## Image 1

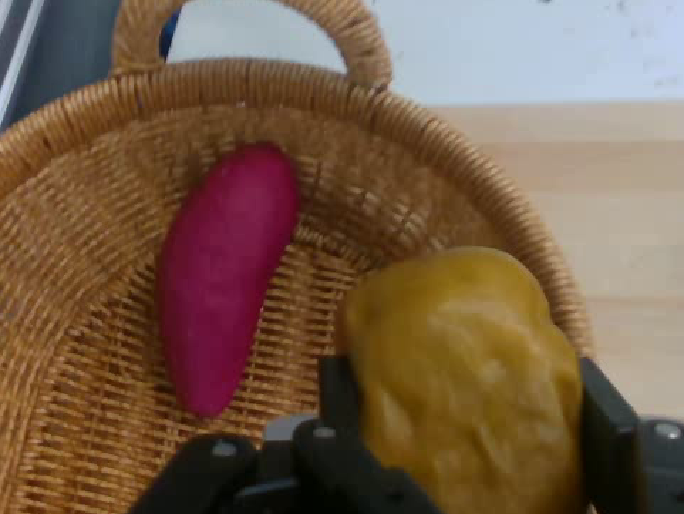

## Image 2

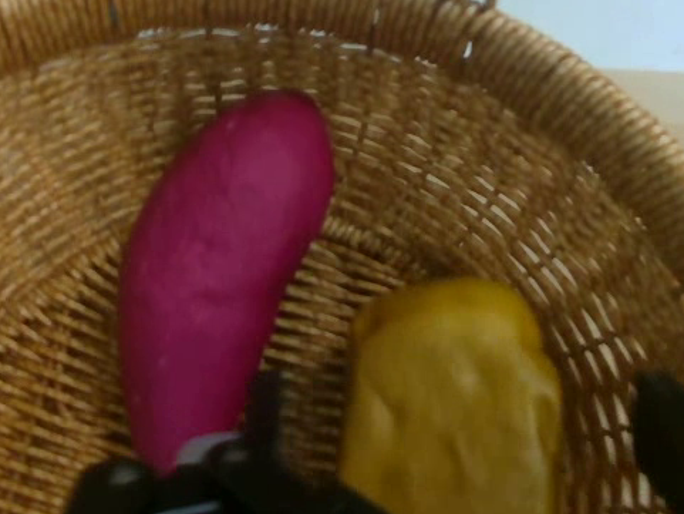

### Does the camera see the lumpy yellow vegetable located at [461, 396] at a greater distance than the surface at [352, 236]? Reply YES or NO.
NO

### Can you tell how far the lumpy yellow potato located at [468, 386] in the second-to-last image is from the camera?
6.2 inches

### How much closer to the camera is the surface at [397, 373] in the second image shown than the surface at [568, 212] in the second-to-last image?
6.6 inches

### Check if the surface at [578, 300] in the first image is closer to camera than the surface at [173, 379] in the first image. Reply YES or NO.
YES

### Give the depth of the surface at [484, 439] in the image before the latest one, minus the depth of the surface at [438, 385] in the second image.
-2.1 inches

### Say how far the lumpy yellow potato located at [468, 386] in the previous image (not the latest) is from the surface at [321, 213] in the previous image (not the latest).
8.3 inches

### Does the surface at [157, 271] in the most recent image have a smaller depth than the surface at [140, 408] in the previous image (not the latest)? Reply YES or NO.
YES

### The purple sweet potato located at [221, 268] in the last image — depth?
8.6 inches

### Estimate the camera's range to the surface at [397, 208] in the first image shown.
13.3 inches

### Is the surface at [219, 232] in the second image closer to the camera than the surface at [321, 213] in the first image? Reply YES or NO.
YES

